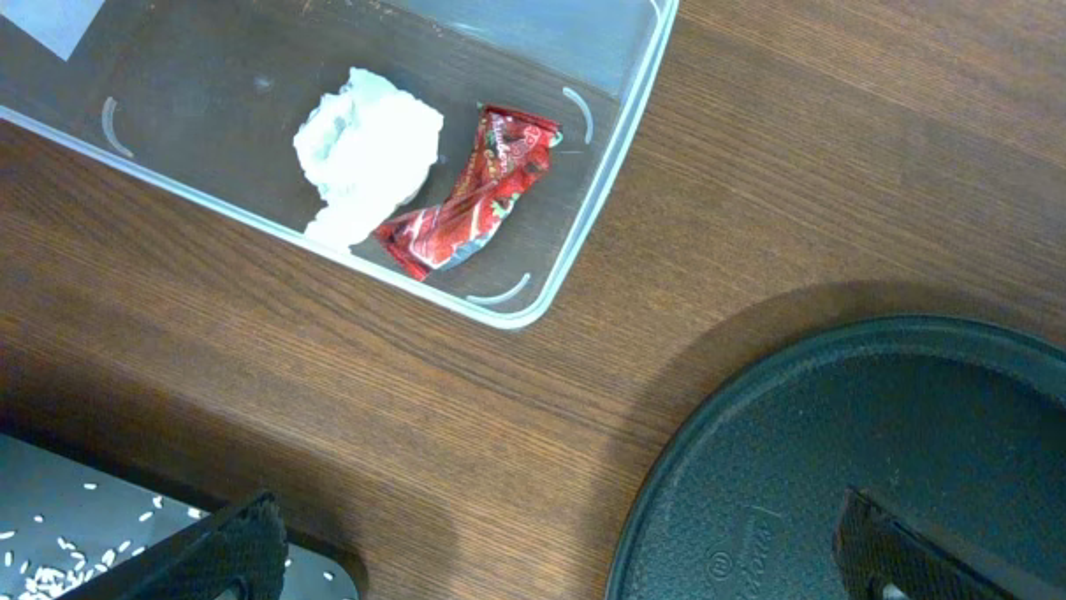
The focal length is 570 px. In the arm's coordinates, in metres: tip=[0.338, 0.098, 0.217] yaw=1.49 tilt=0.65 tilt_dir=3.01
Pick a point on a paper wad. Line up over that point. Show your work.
Paper wad: pixel (372, 148)
Where the gripper would land: (543, 457)
Error right in the picture: about -0.096 m
Error up in the picture: about 0.163 m
Picture right, in the arm's axes = (cos(yaw), sin(yaw)) = (cos(1.49), sin(1.49)) = (0.081, 0.997)
Picture up, in the arm's axes = (-sin(yaw), cos(yaw)) = (-0.997, 0.081)
Move = error right * picture right + error up * picture up = -0.096 * (0.081, 0.997) + 0.163 * (-0.997, 0.081) = (-0.170, -0.083) m
Target = tip + move = (0.338, 0.098) + (-0.170, -0.083) = (0.168, 0.015) m
Length of the move = sqrt((-0.170)^2 + (-0.083)^2) = 0.189 m
Lined up before moving (within 0.02 m)? 0.189 >= 0.02, so no
